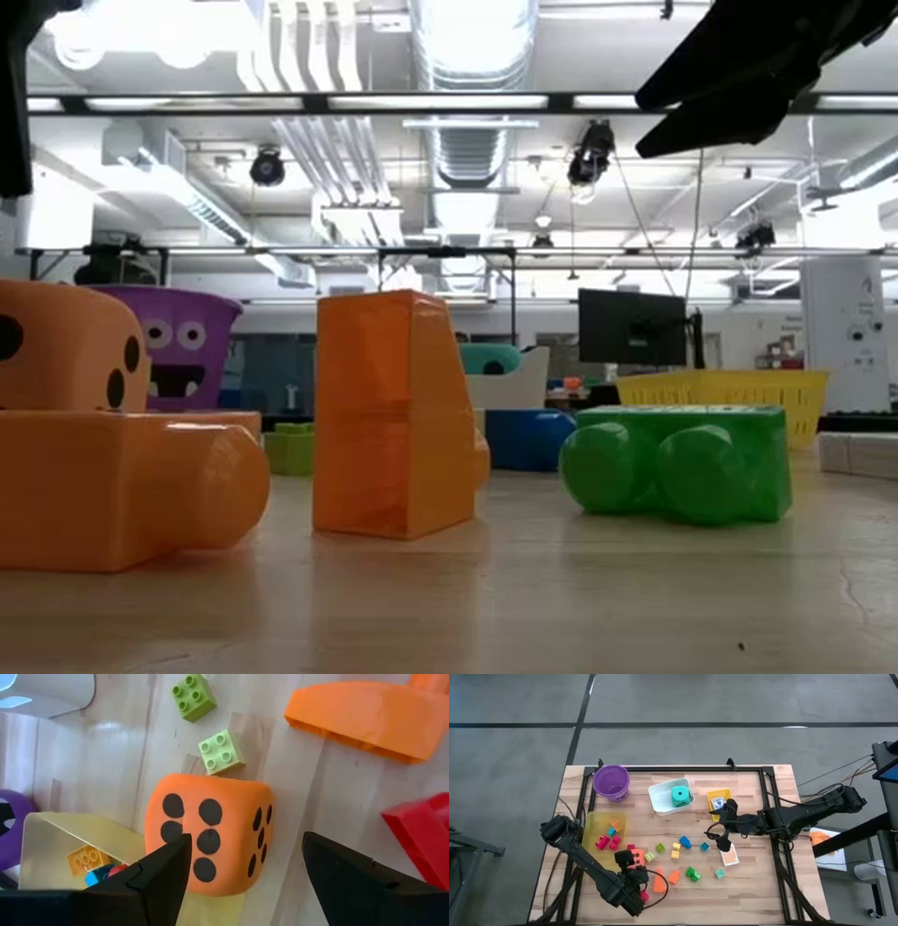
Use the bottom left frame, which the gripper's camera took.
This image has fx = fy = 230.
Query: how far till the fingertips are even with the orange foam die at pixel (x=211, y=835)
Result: 3.0 cm.
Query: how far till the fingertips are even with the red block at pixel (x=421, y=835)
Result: 2.7 cm.
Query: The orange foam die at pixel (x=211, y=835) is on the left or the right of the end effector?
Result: Left for the orange foam die at pixel (x=211, y=835).
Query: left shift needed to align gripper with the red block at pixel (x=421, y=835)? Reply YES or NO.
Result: NO
